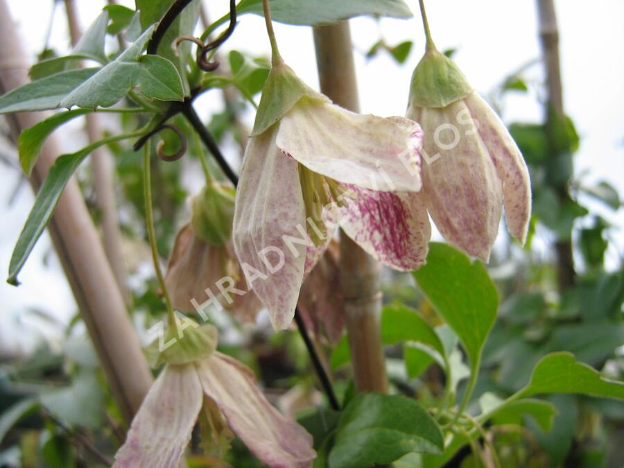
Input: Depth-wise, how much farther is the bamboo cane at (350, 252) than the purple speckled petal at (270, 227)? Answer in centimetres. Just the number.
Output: 5.8
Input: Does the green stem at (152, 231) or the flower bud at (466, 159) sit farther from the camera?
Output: green stem
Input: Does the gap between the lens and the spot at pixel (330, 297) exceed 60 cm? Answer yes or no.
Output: No.
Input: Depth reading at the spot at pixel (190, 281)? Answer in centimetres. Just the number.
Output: 24.2
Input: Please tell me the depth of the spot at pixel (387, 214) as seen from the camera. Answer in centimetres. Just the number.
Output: 19.9
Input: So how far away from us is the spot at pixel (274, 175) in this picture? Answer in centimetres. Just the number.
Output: 17.7
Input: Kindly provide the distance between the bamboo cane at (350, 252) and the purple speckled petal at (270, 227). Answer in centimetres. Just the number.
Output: 6.1
